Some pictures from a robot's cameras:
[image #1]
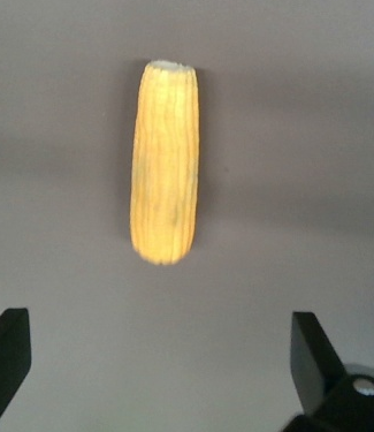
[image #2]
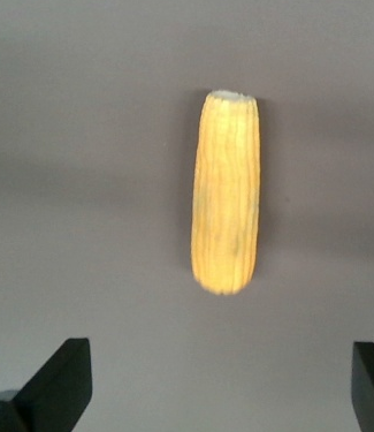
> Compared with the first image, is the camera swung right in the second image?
no
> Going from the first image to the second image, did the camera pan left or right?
left
